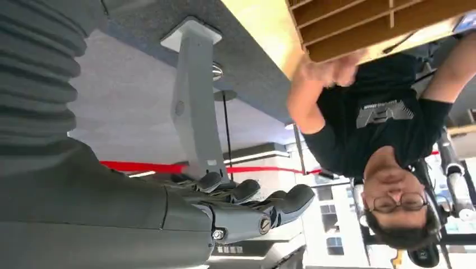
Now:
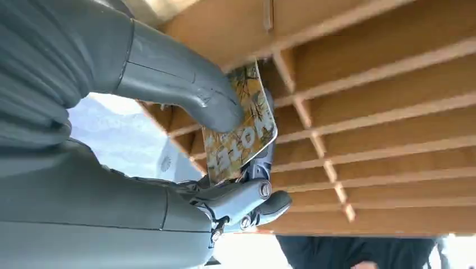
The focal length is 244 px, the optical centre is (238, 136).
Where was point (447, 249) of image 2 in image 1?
[447, 144]
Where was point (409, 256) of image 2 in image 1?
[422, 135]
